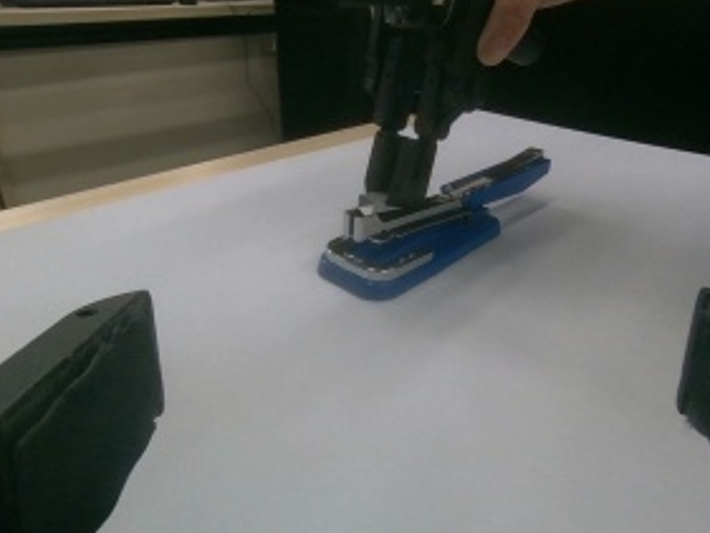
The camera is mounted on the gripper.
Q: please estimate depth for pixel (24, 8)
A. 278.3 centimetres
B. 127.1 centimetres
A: B. 127.1 centimetres
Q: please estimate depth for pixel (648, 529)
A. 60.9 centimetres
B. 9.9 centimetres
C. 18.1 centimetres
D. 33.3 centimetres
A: C. 18.1 centimetres
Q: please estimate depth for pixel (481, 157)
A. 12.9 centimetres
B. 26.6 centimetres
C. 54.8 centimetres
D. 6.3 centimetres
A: C. 54.8 centimetres
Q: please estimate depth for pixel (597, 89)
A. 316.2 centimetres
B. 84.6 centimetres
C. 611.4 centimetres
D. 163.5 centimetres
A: B. 84.6 centimetres
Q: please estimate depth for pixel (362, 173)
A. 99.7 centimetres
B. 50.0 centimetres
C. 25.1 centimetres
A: B. 50.0 centimetres
